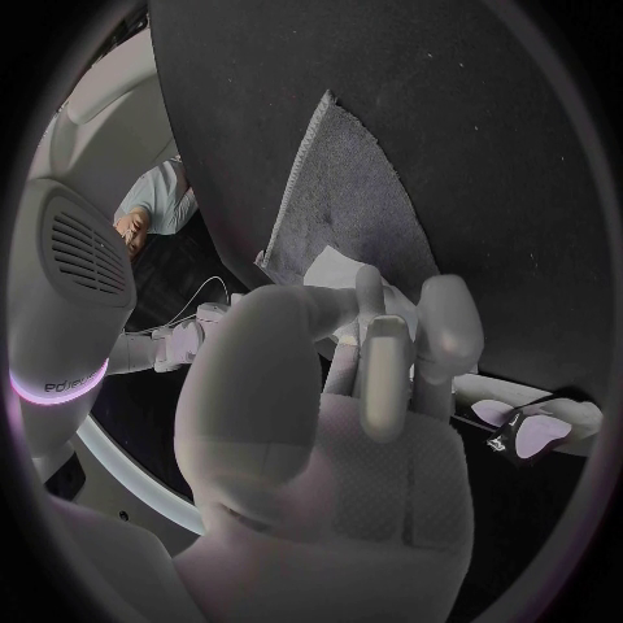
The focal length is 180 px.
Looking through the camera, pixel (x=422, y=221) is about 8.3 cm away.
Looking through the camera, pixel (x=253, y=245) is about 27.6 cm away.
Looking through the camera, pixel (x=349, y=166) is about 8.4 cm away.
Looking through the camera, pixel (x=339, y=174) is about 9.2 cm away.
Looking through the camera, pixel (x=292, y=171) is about 10.9 cm away.
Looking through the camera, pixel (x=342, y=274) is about 17.1 cm away.
